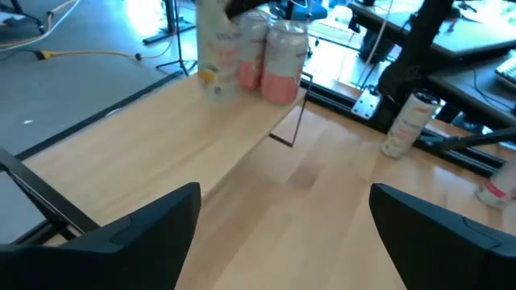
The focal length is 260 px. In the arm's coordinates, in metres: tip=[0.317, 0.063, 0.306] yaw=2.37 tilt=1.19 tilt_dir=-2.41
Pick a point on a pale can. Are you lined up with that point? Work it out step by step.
Pale can: at (255, 21)
Going straight down, the gripper lands: below the picture
Gap right in the picture ≈ -0.012 m
Gap up in the picture ≈ 0.348 m
Picture right, in the arm's axes = (cos(yaw), sin(yaw)) = (cos(2.37), sin(2.37)) = (-0.717, 0.697)
Picture up, in the arm's axes = (-sin(yaw), cos(yaw)) = (-0.697, -0.717)
Move = gap right × picture right + gap up × picture up = -0.012 × (-0.717, 0.697) + 0.348 × (-0.697, -0.717) = (-0.234, -0.258) m
Goal = tip + move = (0.317, 0.063) + (-0.234, -0.258) = (0.083, -0.195) m
Distance to move = √((-0.234)² + (-0.258)²) = 0.348 m
Lined up (within 0.02 m)? 0.348 ≥ 0.02, so no
